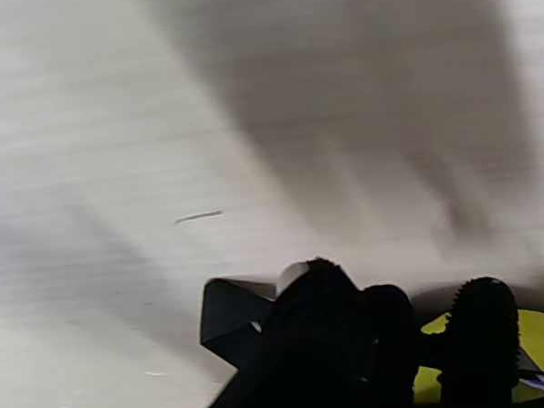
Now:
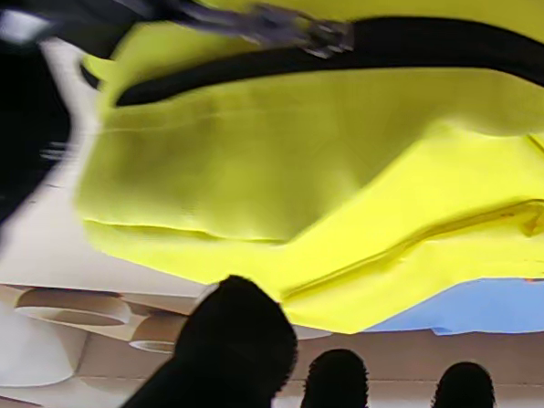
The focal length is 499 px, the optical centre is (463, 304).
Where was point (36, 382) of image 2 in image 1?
out of view
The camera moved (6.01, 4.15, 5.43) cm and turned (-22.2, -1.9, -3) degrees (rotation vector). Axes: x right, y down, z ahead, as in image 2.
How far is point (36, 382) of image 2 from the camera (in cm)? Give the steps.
Same point in image 1: out of view, so can't triangulate
Estimated depth ≈ 83.9 cm
